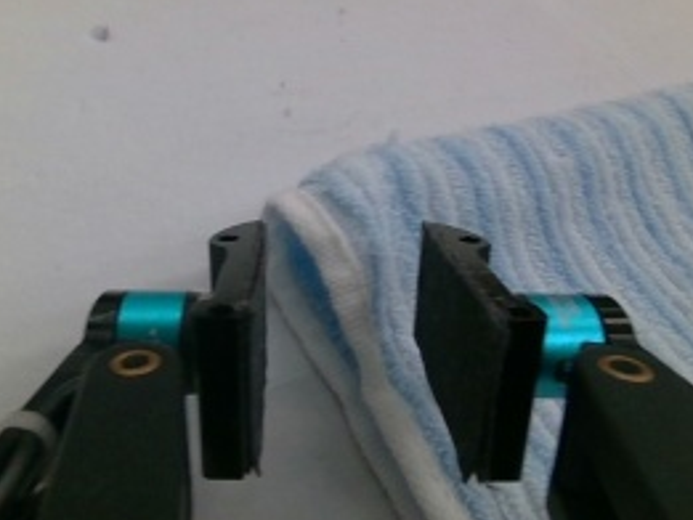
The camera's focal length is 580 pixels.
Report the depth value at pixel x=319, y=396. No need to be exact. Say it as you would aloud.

eleven centimetres

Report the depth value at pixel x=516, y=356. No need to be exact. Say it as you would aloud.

eight centimetres

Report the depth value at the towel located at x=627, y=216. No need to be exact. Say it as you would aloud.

seventeen centimetres

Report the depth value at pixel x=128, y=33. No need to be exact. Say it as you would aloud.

sixteen centimetres

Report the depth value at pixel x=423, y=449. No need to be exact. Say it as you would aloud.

eleven centimetres

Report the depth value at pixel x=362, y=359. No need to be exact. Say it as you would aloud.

eleven centimetres

